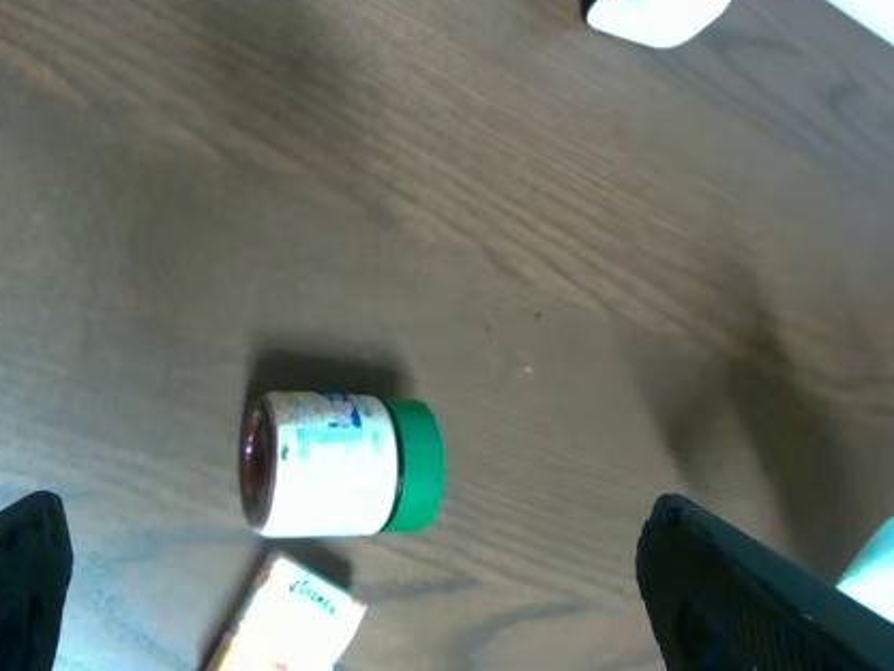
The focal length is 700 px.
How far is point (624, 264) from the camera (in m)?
0.476
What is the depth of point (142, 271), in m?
0.352
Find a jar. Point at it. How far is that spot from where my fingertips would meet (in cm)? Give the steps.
Where the fingertips would meet: pixel (343, 532), depth ≈ 9.5 cm
Jar: pixel (341, 453), depth ≈ 30.9 cm
Ahead = object depth − fingertip depth = 30.9 − 9.5 = 21.4 cm
Right of the fingertips ≈ -0.3 cm
Down from the fingertips ≈ 4.0 cm
Total distance = √(ahead² + right² + down²) = √(21.4² + (-0.3)² + 4.0²) = 21.8 cm
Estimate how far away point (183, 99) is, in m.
0.371
